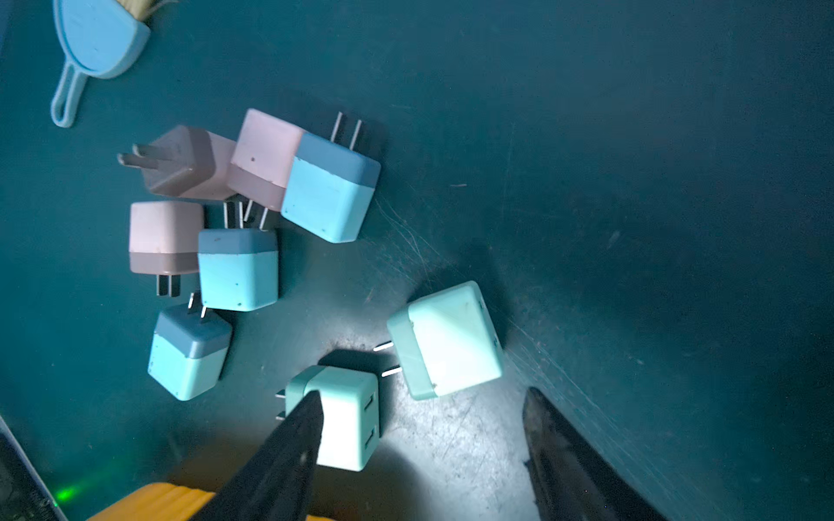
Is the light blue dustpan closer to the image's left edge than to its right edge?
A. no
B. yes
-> B
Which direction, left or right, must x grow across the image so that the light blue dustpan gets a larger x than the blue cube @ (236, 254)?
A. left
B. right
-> A
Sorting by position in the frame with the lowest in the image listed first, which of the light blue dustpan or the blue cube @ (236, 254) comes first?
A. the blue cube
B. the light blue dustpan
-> A
